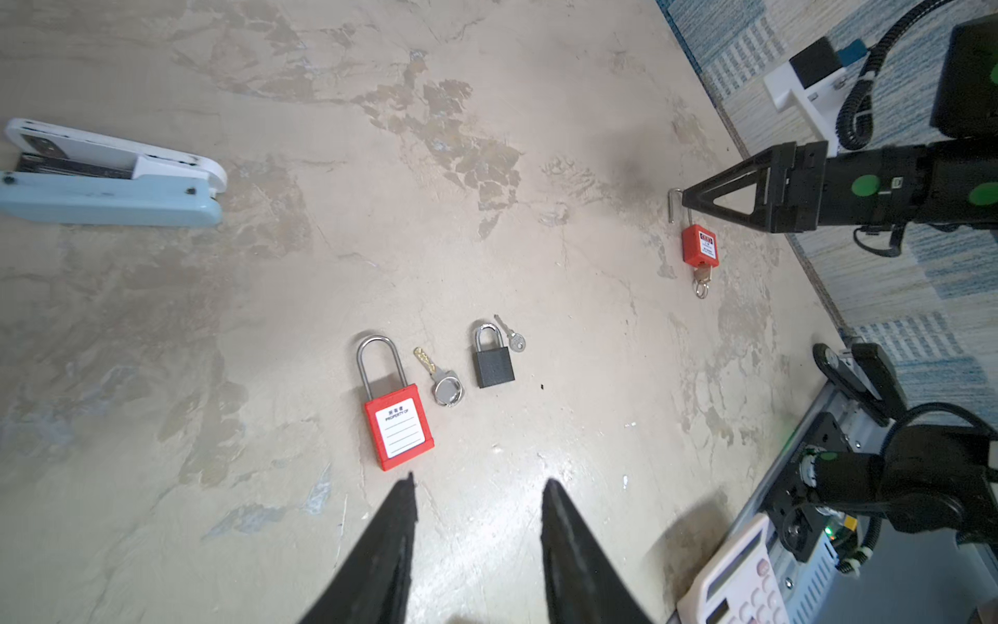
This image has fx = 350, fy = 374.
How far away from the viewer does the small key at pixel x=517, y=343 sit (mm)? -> about 323 millimetres
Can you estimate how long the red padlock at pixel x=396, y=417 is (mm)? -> about 90 millimetres
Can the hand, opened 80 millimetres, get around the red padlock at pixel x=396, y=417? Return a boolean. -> true
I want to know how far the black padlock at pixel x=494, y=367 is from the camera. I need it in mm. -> about 294 millimetres
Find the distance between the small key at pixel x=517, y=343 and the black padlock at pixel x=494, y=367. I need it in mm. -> about 40 millimetres
